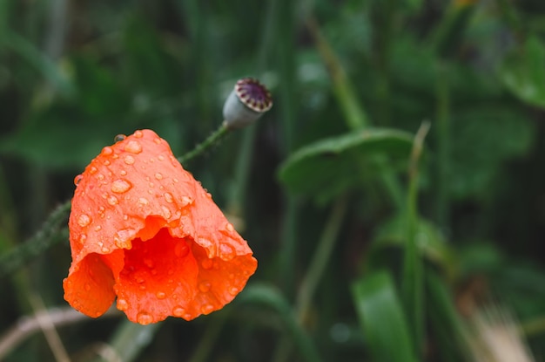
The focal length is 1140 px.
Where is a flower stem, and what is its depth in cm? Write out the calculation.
Pixel: (205, 144)
Edge pixels: (180, 162), (227, 126)
Size in the image = √((227 − 180)² + (162 − 126)²) = 59 px
Actual size ≈ 1.8 cm
Depth = focal length × actual size ÷ size in the image = 1140 × 1.8 ÷ 59 = 34.8 cm
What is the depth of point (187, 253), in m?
0.34
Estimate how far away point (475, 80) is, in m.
0.53
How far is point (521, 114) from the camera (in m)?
0.53
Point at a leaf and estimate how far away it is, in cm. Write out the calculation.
Pixel: (343, 161)
Edge pixels: (282, 181), (411, 137)
Size in the image = √((411 − 282)² + (181 − 137)²) = 136 px
Actual size ≈ 5.2 cm
Depth = focal length × actual size ÷ size in the image = 1140 × 5.2 ÷ 136 = 43.6 cm
